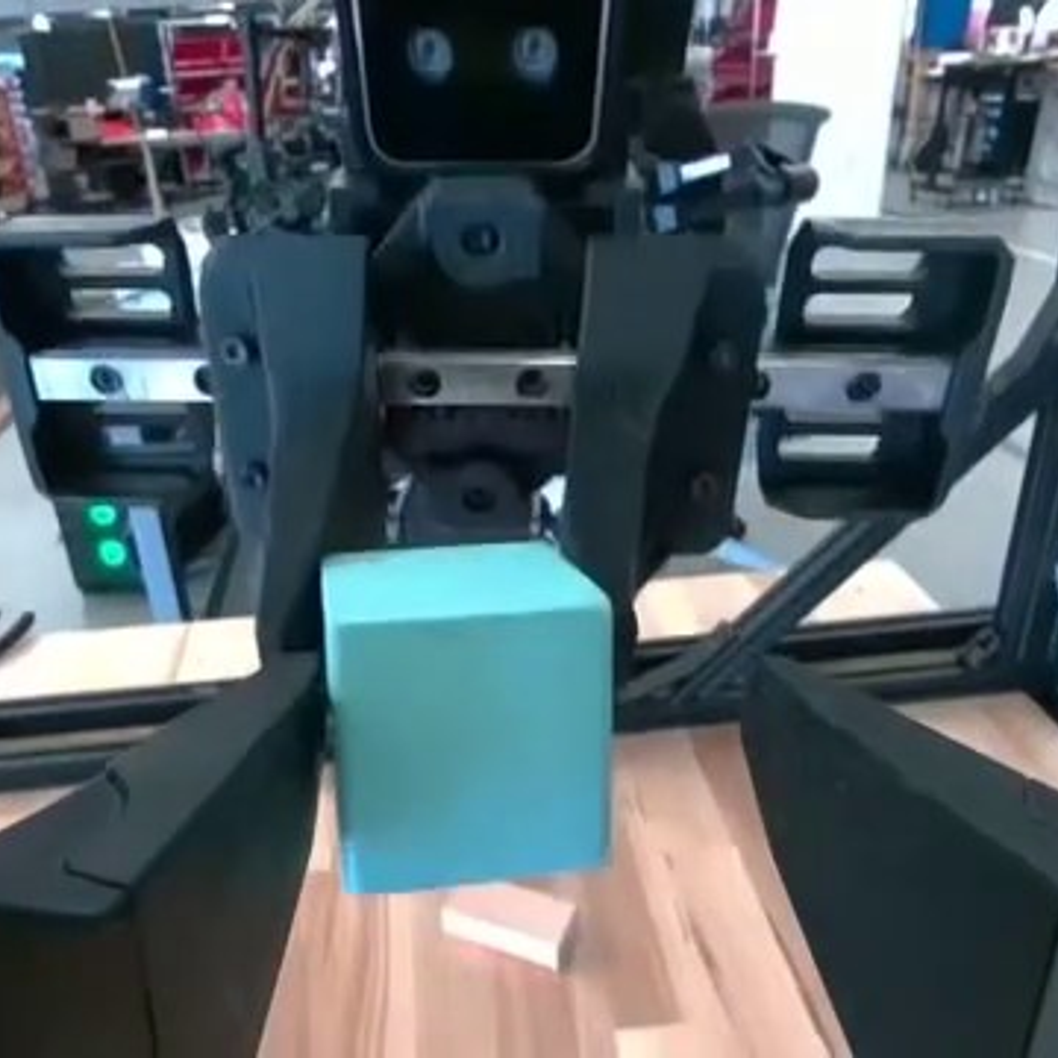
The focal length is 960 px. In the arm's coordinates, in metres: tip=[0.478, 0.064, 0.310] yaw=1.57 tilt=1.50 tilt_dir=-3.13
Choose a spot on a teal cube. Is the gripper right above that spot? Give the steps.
Teal cube: at (468, 627)
Spot straight below the gripper: (555, 737)
Gap right in the picture: about -0.009 m
Gap up in the picture: about -0.002 m
Picture right, in the arm's axes = (cos(yaw), sin(yaw)) = (cos(1.57), sin(1.57)) = (0.001, 1.000)
Picture up, in the arm's axes = (-sin(yaw), cos(yaw)) = (-1.000, 0.001)
Move = gap right * picture right + gap up * picture up = -0.009 * (0.001, 1.000) + (-0.002) * (-1.000, 0.001) = (0.002, -0.009) m
Goal = tip + move = (0.478, 0.064) + (0.002, -0.009) = (0.480, 0.055) m
Distance to move = sqrt(0.002^2 + (-0.009)^2) = 0.009 m
Lined up (within 0.02 m)? 0.009 < 0.02, so yes
